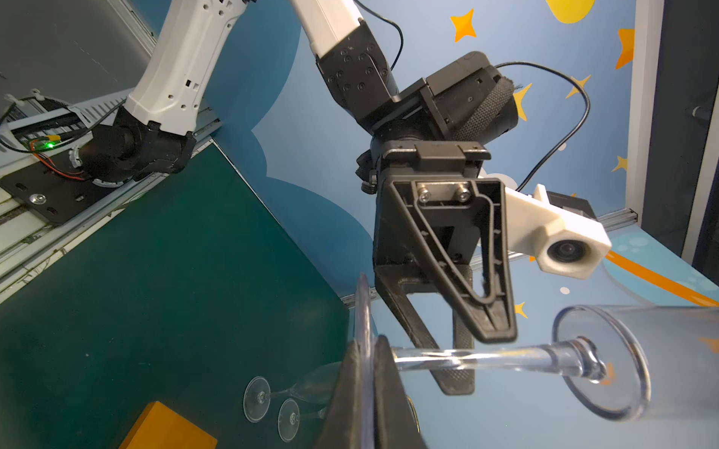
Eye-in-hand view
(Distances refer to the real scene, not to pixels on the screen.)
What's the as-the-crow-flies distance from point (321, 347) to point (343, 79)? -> 710 millimeters
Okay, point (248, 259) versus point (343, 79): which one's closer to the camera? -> point (343, 79)
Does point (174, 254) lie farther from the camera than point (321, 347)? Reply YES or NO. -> NO
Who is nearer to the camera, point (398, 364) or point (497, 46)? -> point (398, 364)
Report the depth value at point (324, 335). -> 796 millimeters
